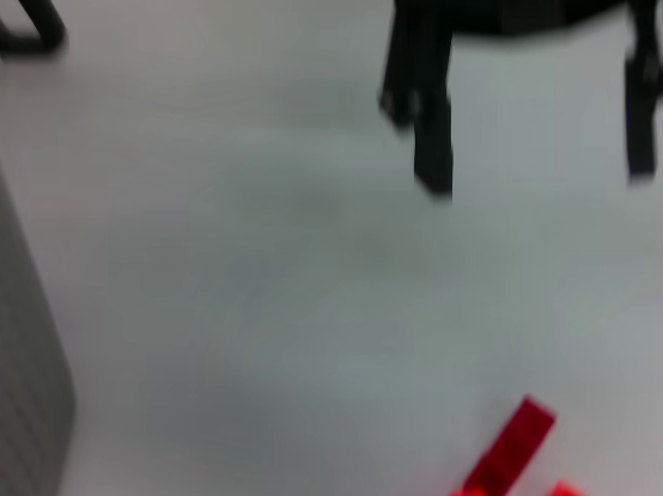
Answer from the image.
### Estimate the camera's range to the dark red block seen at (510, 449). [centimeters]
29.8 cm

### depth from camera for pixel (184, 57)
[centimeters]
47.2 cm

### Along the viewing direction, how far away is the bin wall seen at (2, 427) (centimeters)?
21.6 cm

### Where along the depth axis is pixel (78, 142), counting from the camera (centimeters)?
41.6 cm

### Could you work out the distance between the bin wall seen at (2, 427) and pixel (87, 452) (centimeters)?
8.5 cm

